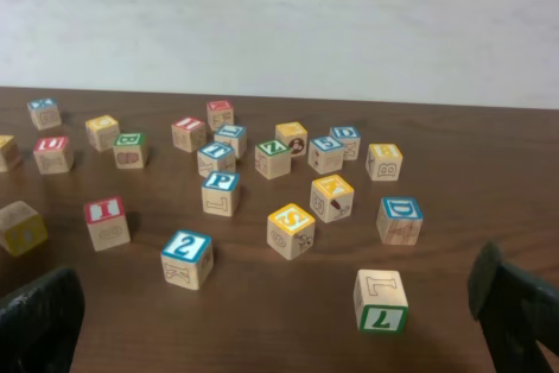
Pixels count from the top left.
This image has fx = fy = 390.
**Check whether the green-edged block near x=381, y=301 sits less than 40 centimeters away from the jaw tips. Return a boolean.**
true

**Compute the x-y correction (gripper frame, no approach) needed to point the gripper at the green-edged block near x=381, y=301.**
7.1 centimeters right / 11.7 centimeters down

